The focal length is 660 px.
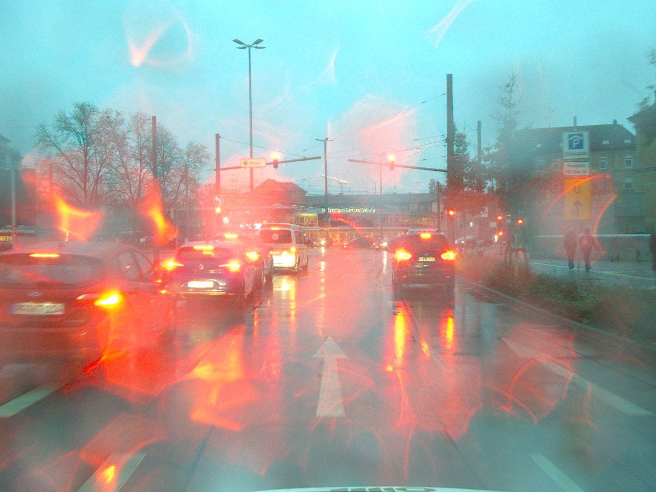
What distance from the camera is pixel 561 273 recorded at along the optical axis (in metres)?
14.4

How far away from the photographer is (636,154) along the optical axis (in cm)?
1381

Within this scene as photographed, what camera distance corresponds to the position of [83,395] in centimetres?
666

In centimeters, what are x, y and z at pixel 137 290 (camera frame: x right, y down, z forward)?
(-212, 47, 745)

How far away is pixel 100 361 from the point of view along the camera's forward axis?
6.82 meters

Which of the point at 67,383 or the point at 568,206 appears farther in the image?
the point at 568,206

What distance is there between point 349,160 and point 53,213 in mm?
33092

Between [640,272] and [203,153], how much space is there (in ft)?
95.1

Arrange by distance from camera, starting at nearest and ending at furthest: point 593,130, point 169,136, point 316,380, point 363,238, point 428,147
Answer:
point 316,380, point 593,130, point 428,147, point 363,238, point 169,136

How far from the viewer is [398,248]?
63.9 feet

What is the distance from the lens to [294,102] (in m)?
38.9

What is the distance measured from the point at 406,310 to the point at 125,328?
43.1 ft

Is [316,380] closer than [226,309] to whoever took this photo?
Yes

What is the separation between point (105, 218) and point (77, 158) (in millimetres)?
638

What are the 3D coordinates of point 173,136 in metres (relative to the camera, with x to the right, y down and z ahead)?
(-8.83, -5.98, 38.21)

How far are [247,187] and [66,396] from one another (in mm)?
32992

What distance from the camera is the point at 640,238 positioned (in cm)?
1388

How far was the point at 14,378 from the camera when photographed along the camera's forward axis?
6.40m

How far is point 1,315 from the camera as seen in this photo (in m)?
6.65

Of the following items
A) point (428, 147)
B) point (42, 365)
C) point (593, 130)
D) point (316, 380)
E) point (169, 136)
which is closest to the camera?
point (42, 365)

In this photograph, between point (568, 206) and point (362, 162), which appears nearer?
point (568, 206)

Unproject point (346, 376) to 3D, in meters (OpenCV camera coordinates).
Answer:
(0.21, 1.39, 7.44)

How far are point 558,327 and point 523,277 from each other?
1.25 meters
